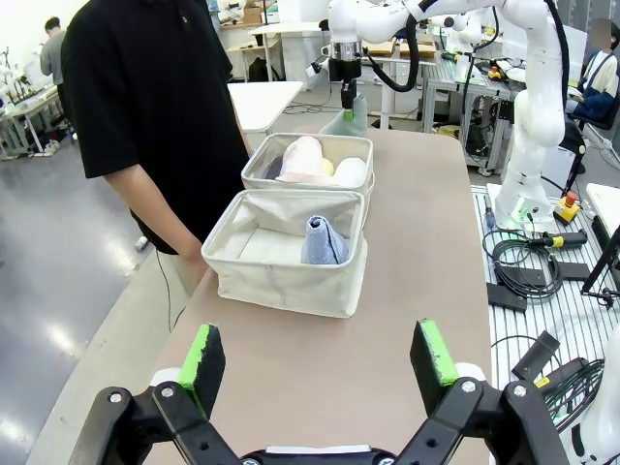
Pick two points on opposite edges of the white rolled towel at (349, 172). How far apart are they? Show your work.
Physical span ≈ 8.0 cm
Edge pixels: (334, 172), (366, 172)
Span in the image = 366 - 334 = 32 px
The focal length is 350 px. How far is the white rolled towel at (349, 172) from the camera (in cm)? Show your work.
Distance = focal length · physical span / span in the image = 350 · 8.0 / 32 = 87.5 cm
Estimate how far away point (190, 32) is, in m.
0.633
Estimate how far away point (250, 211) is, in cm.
78.0
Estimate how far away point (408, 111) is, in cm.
325.3
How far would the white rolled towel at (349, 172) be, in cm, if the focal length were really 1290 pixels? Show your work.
Distance = focal length · physical span / span in the image = 1290 · 8.0 / 32 = 322.5 cm
